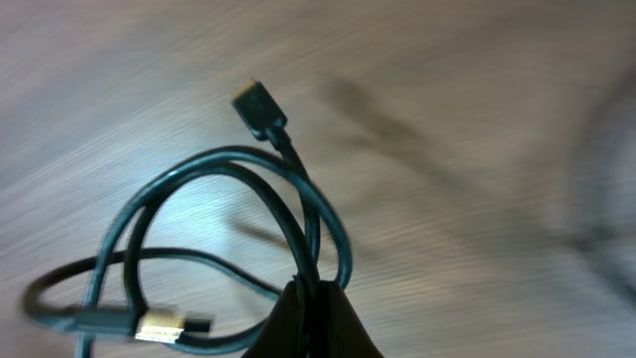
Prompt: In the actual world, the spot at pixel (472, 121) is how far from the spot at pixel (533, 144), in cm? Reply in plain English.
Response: My estimate is 2.7 cm.

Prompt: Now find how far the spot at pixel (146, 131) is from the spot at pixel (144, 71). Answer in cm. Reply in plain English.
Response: Around 3.6 cm.

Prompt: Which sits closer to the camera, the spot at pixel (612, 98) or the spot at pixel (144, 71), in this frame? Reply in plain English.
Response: It's the spot at pixel (612, 98).

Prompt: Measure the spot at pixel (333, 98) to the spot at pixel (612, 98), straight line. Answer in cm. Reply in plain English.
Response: Straight line: 11.7 cm.

